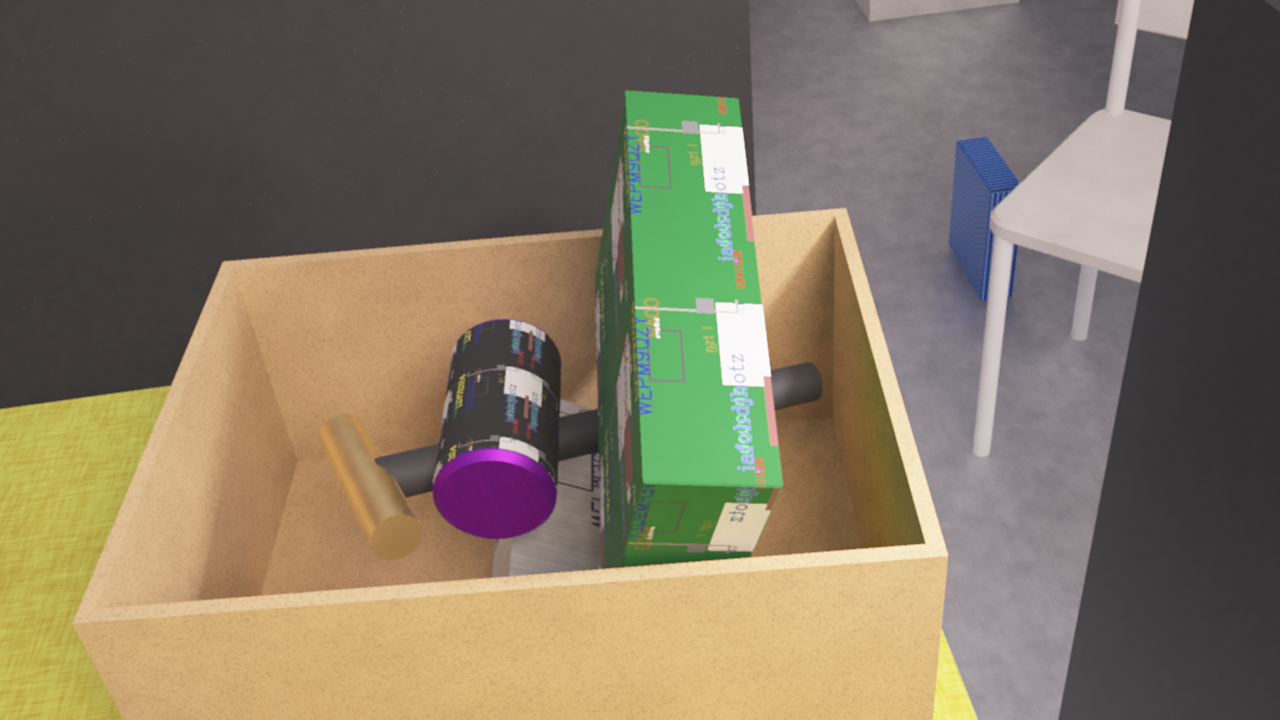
(1) what depth is pixel column 826, row 691 at
Answer in cm. No need to be exact.
Solution: Close to 63 centimetres.
(2) I want to know how far the can at column 500, row 431 is from the box at column 681, row 342. Answer in cm. No need to be exact.
Solution: Just about 14 centimetres.
(3) Is the box at column 681, row 342 more in the foreground than pixel column 1128, row 218? Return a boolean.
Solution: True
(4) Along the viewing direction, how far away is the can at column 500, row 431 (cm)? No need to be exact.
Solution: Somewhere near 67 centimetres.
(5) How far back from the lens is pixel column 946, row 167 (cm)? No need to be exact.
Solution: Roughly 289 centimetres.
(6) Estimate depth: pixel column 127, row 305. Answer in cm. No need to be exact.
Solution: About 131 centimetres from the camera.
(7) depth of pixel column 1210, row 719 relative to pixel column 266, row 582, how much more
Answer in cm. No need to be exact.
Solution: Around 23 centimetres deeper.
